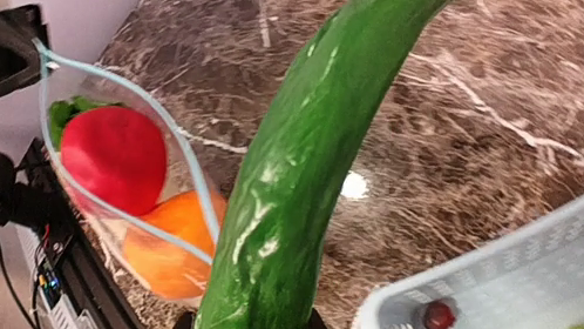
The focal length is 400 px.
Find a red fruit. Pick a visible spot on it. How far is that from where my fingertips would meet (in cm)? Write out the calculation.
Where the fingertips would meet: at (248, 327), depth ≈ 9.4 cm
Red fruit: at (113, 148), depth ≈ 24.7 cm
Ahead = object depth - fingertip depth = 24.7 - 9.4 = 15.3 cm
Right of the fingertips ≈ -8.6 cm
Down from the fingertips ≈ -3.6 cm
Distance = sqrt(ahead^2 + right^2 + down^2) = sqrt(15.3^2 + (-8.6)^2 + (-3.6)^2) = 17.9 cm
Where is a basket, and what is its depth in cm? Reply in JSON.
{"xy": [556, 274], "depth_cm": 19.4}
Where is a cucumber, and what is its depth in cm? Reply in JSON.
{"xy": [256, 307], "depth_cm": 6.5}
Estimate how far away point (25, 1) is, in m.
0.612
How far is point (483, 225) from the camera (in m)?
0.242
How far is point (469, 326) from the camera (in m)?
0.213
